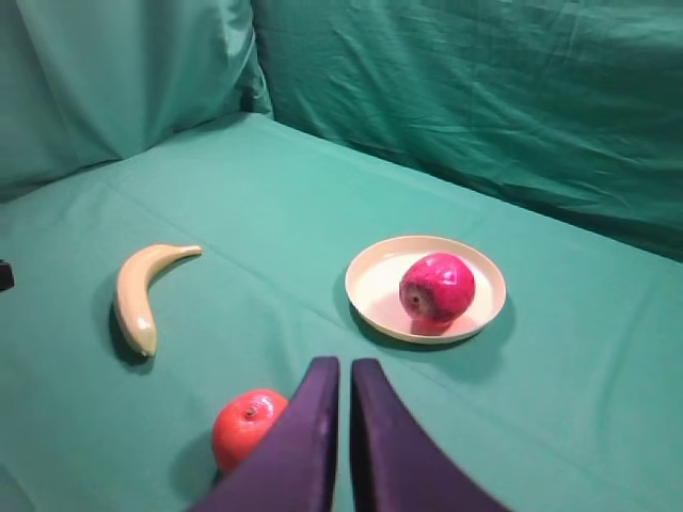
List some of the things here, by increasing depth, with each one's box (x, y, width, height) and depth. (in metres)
- red tomato: [211, 389, 77, 85], 0.427 m
- red pomegranate: [399, 253, 77, 71], 0.546 m
- yellow banana: [114, 244, 88, 112], 0.575 m
- beige plate: [346, 236, 160, 109], 0.660 m
- green cloth curtain: [254, 0, 429, 260], 0.717 m
- green cloth curtain: [0, 0, 270, 201], 0.847 m

